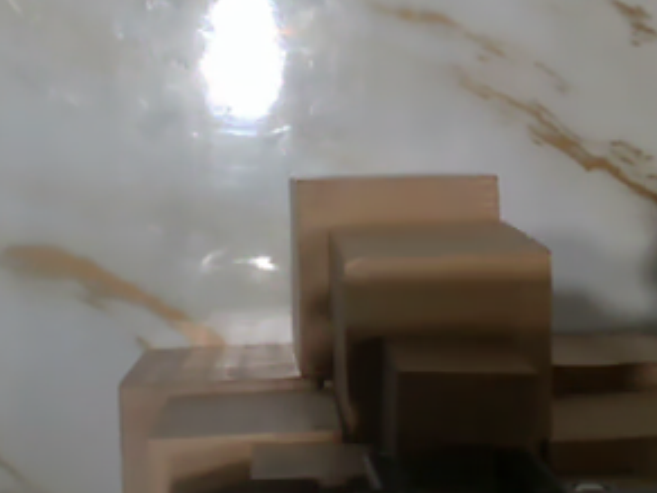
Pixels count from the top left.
**Question:** How far would I have to move to get from the surface at (595, 426) to the surface at (282, 106) in a straight line (meters)? Reply in plain English.
**Answer:** I get 0.153 metres.

**Question:** Distance of the surface at (131, 424) from the lens (meters)? Reply in plain English.
**Answer:** Depth: 0.293 metres.

**Question:** hey which is further back, the surface at (595, 426) or the surface at (282, 106)
Reply in plain English.
**Answer:** Looks like the surface at (282, 106).

**Question:** At what distance from the camera does the surface at (428, 356) appear (meters)? Reply in plain English.
**Answer:** 0.219 metres or so.

**Question:** At what distance from the camera does the surface at (295, 208) appear (meters)? Reply in plain English.
**Answer:** Maybe 0.298 metres.

